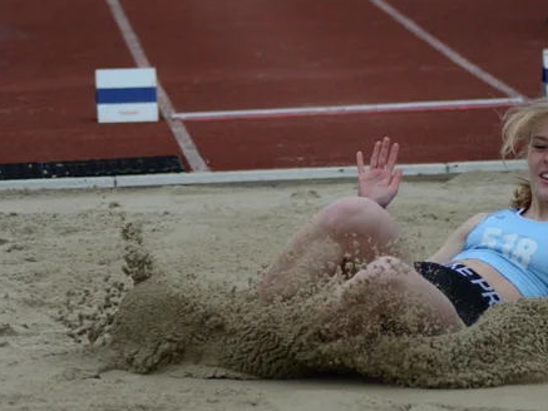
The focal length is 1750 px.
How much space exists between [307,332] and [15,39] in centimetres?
667

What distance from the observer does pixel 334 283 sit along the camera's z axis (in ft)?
14.6

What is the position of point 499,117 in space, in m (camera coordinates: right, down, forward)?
(1.06, -0.41, 8.18)

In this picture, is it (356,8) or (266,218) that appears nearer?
(266,218)

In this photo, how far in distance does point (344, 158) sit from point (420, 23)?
372 cm

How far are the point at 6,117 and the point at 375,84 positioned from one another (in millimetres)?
1923

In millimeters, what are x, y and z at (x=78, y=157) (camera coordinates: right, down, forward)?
(-845, -209, 7598)

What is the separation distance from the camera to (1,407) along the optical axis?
427 cm

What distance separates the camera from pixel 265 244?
231 inches

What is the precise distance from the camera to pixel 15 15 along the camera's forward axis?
11.6m

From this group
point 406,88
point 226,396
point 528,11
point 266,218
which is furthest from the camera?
point 528,11

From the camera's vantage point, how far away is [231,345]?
4.55 m

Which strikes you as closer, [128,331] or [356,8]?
[128,331]

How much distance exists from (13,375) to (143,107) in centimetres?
380

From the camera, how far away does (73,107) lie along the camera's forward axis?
8.67m

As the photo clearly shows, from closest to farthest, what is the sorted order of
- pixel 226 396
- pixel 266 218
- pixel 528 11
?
pixel 226 396 → pixel 266 218 → pixel 528 11

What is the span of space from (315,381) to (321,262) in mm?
305

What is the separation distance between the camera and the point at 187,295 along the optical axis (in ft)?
15.2

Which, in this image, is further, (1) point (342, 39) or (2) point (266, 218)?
(1) point (342, 39)

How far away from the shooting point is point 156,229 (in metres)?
6.13

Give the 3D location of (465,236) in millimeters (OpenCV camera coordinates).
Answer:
(542, 87, 4942)

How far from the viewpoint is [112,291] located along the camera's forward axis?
190 inches

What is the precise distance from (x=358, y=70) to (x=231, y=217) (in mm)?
3348
